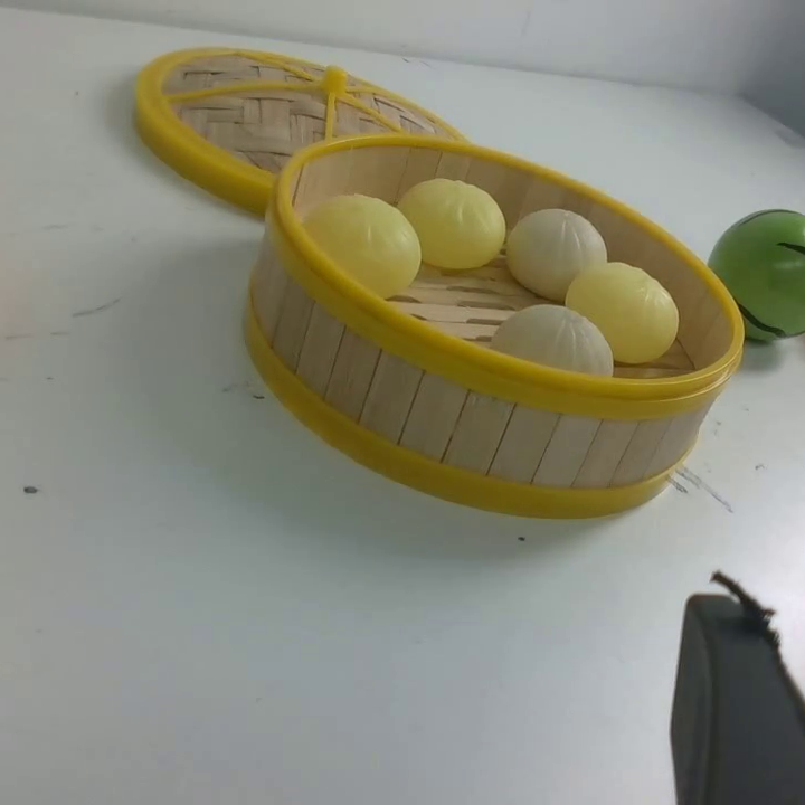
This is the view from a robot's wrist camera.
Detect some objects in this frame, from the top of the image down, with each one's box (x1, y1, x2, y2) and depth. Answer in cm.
bamboo steamer lid: [135, 48, 464, 215], 57.4 cm
yellow bamboo steamer basket: [245, 135, 744, 518], 38.0 cm
yellow bun: [398, 178, 506, 271], 48.4 cm
yellow bun: [303, 195, 422, 299], 43.0 cm
yellow bun: [566, 263, 679, 364], 46.2 cm

